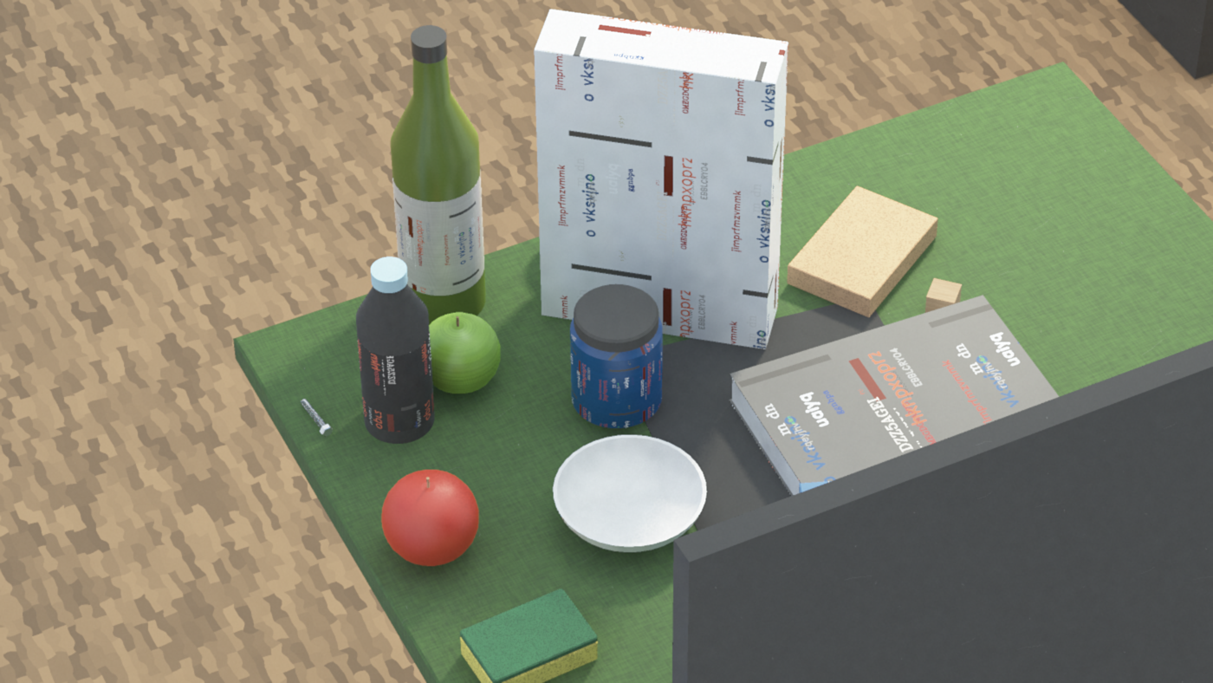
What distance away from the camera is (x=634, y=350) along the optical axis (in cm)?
278.2

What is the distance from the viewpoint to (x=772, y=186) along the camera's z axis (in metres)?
2.78

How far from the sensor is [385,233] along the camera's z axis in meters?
4.31

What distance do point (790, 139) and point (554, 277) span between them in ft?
5.15

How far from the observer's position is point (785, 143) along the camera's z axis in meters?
4.43

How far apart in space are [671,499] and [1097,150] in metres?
0.61

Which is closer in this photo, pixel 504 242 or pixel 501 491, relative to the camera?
pixel 501 491

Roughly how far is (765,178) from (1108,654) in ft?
2.26

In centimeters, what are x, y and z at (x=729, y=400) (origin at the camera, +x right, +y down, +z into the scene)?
(10.7, 5.1, 286.6)

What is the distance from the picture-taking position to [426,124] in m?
2.79

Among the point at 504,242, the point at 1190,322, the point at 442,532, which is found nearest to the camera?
the point at 442,532

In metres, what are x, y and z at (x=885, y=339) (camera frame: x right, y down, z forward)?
(0.242, -0.002, 2.874)

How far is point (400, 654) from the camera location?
149.25 inches

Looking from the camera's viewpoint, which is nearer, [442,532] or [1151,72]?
[442,532]

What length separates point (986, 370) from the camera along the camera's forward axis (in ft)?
9.34

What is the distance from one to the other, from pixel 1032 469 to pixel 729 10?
2.66 metres

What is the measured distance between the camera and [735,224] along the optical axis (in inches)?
110.94
